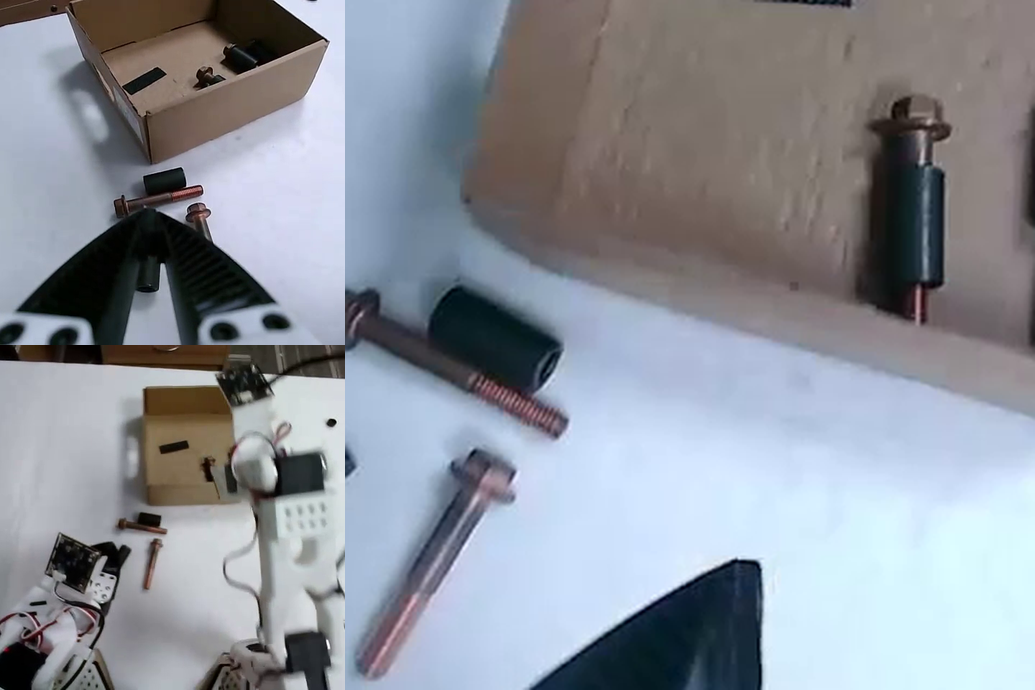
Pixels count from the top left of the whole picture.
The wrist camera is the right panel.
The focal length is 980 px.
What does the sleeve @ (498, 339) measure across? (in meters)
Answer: approximately 0.019 m
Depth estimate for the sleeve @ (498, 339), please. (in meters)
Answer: approximately 0.276 m
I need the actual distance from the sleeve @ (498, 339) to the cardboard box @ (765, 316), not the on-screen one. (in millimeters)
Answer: approximately 77 mm
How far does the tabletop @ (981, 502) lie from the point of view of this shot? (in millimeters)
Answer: approximately 300 mm
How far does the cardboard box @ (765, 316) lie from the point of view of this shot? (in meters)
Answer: approximately 0.264 m
